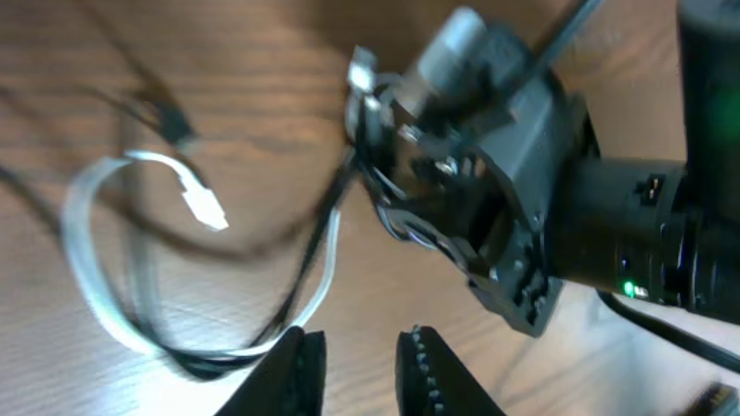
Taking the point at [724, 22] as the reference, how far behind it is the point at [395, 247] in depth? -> 20.6cm
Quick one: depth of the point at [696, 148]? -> 12.4cm
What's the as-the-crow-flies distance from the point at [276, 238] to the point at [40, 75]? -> 14.1cm
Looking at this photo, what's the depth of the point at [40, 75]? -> 20.2cm
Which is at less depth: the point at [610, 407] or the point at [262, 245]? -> The point at [262, 245]
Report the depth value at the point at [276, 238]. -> 26.3cm
